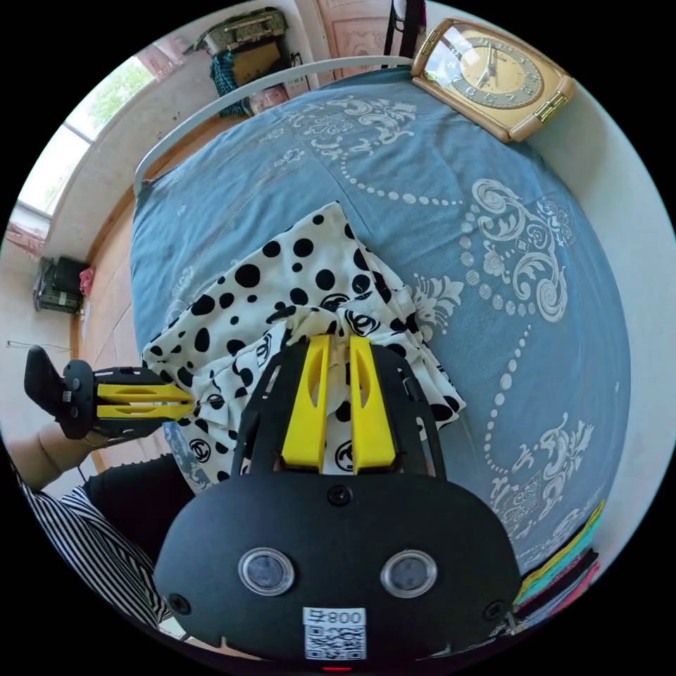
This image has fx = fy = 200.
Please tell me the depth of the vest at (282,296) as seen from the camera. From the lens, the vest at (282,296) is about 21.0 cm away.
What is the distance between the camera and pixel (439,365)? The camera's distance to pixel (439,365) comes out to 20.3 cm.
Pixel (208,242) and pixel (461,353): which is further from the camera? As for pixel (208,242) and pixel (461,353), the farther away is pixel (208,242).
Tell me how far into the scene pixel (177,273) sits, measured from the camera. Along the camera's viewing axis, pixel (177,273) is 26.1 cm out.
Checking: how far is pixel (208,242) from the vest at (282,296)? distance from pixel (208,242) to the vest at (282,296) is roughly 19.7 cm
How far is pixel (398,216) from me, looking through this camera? The camera is separated from pixel (398,216) by 22.8 cm.
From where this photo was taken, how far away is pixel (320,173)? Pixel (320,173) sits 24.3 cm from the camera.
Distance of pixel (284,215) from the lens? In this image, the depth of pixel (284,215) is roughly 24.5 cm.
